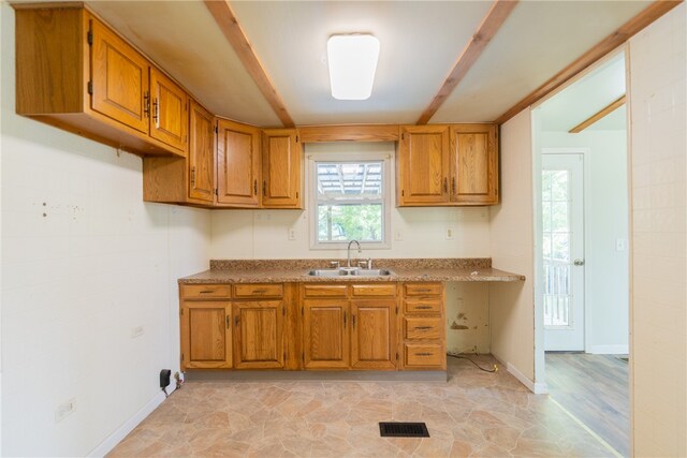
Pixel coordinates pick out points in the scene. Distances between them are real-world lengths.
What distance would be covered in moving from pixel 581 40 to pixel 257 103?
2139 mm

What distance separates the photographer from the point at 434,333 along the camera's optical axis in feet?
8.41

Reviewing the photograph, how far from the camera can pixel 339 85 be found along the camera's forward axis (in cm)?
184

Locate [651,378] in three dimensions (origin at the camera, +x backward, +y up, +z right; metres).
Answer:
(-1.46, -0.73, 1.51)

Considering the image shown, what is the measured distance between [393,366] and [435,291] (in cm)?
74

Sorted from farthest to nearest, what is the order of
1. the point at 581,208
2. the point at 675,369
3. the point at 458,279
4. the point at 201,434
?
1. the point at 581,208
2. the point at 458,279
3. the point at 201,434
4. the point at 675,369

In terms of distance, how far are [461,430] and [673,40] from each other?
7.83ft

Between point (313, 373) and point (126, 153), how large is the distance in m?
2.25

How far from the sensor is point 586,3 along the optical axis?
1372 millimetres

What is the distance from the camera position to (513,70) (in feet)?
6.34

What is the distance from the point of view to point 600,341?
3105mm

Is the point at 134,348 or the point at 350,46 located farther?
the point at 134,348

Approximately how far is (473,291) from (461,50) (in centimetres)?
235

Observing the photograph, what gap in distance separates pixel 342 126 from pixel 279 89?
87cm

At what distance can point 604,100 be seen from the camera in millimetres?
2650

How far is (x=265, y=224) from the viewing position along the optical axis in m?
3.23

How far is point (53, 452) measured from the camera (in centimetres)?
145

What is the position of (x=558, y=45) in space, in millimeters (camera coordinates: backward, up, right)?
(-1679, 1037, 1216)

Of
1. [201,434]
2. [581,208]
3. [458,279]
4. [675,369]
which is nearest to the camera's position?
[675,369]

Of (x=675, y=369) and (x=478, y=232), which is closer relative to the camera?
(x=675, y=369)

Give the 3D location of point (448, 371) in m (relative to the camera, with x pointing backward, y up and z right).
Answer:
(-2.78, -1.34, 0.98)

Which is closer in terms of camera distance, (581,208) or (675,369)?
(675,369)

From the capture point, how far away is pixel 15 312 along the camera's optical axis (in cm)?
130
